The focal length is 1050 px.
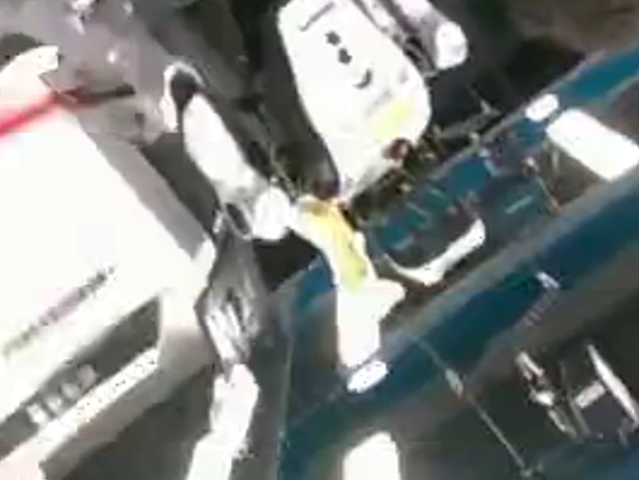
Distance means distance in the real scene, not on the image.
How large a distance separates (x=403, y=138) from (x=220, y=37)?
0.411 metres

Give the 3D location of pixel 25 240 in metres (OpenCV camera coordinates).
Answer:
(-1.503, 0.007, 5.322)

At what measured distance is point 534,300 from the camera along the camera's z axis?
4157 mm

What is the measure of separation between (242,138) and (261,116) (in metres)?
0.068

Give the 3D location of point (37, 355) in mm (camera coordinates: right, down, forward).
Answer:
(-1468, 604, 5352)

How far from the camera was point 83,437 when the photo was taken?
541.1cm

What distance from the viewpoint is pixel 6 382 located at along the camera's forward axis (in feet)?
17.439

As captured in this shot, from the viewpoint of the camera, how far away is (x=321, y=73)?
6.831ft

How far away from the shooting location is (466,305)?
423.2 centimetres

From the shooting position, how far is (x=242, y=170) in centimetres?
201.9

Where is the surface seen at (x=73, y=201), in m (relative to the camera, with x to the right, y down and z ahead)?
(-1.257, -0.187, 5.353)

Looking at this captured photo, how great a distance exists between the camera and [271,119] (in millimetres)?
2123

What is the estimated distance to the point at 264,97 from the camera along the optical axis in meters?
2.125

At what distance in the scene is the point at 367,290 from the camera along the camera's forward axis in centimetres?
222.7
